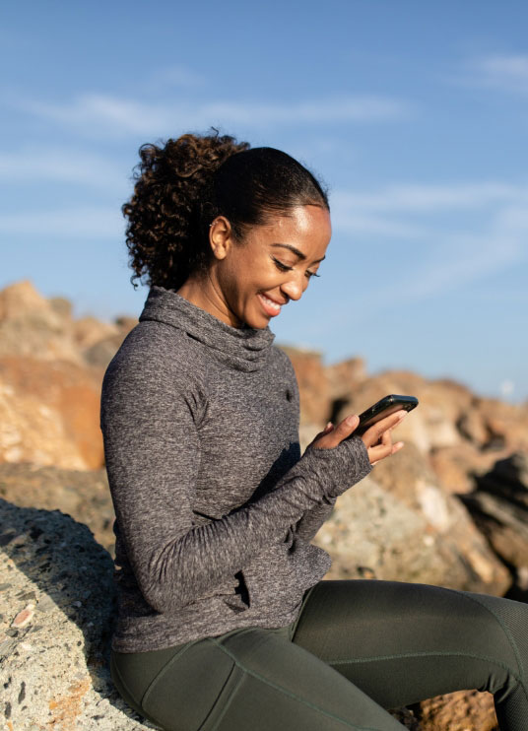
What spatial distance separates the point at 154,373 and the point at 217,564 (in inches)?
22.9

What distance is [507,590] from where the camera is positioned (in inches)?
284

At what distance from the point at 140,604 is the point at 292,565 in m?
0.50

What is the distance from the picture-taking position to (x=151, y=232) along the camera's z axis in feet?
9.68

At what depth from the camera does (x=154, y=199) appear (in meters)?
2.95

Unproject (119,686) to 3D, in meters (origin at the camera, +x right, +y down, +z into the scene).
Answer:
(-0.44, 0.98, 2.39)

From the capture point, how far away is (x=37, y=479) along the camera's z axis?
16.7ft

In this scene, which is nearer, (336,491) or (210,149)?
(336,491)

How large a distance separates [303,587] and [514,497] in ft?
20.2

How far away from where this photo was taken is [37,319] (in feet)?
41.4

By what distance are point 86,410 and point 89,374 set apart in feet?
2.05

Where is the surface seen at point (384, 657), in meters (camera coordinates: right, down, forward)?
(0.39, 0.94, 2.53)

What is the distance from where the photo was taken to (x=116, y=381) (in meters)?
2.31

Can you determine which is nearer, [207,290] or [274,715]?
[274,715]

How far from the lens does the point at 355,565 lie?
4980 mm

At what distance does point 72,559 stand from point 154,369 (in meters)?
1.13

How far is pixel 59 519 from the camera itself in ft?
11.0

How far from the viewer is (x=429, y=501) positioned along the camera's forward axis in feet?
23.3

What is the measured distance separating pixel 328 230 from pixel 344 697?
1510mm

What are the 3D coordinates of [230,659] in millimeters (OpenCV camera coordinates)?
(-96, 831, 2209)
